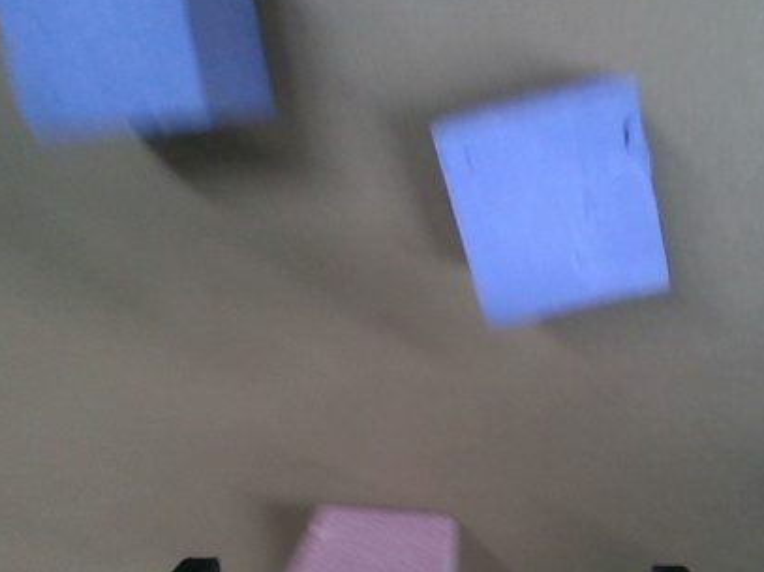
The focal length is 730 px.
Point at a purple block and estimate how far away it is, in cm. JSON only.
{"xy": [545, 169], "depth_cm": 21.0}
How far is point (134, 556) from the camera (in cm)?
33.9
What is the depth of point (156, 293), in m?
0.295
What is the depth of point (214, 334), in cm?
29.9
